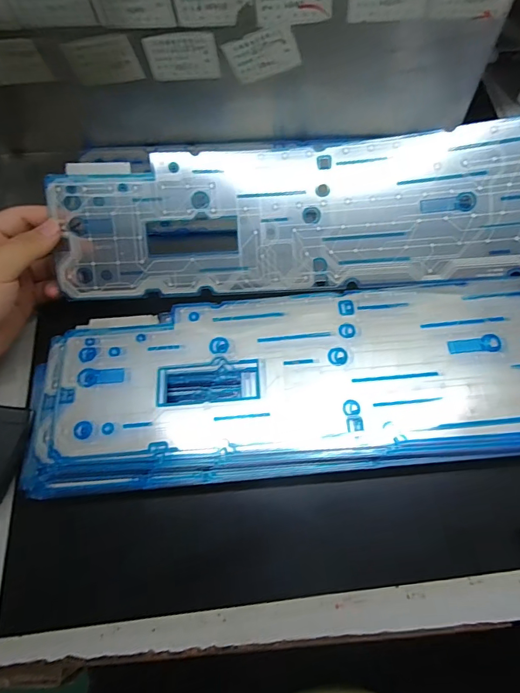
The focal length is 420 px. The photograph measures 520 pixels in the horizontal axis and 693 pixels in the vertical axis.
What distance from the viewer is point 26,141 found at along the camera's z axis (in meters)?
0.462

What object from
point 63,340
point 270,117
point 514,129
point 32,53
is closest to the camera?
point 514,129

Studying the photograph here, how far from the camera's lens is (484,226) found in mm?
290

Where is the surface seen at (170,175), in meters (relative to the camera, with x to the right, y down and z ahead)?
(-0.069, -0.136, 0.332)

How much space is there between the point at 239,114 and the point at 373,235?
208 millimetres

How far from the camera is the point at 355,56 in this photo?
358mm

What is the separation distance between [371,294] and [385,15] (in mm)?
224

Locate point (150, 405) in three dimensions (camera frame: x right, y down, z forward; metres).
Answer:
(-0.076, 0.041, 0.307)

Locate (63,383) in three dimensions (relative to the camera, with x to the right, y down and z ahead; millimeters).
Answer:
(-141, 26, 317)

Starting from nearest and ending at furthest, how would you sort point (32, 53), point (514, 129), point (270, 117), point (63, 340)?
point (514, 129) → point (63, 340) → point (32, 53) → point (270, 117)

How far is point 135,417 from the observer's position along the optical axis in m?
0.304

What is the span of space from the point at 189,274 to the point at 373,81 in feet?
0.848

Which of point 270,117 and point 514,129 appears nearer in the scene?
point 514,129

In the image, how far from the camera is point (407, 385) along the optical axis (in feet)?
0.965

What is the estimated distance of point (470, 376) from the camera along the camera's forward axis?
29.0 cm

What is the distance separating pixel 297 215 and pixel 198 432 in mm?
179

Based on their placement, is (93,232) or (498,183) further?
(93,232)

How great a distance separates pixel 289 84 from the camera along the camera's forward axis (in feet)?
1.262

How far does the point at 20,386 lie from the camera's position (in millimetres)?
361

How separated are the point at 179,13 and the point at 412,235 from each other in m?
0.251

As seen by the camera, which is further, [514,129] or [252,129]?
[252,129]

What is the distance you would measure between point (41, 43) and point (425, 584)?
0.512 m

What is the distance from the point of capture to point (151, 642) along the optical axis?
28.8 centimetres
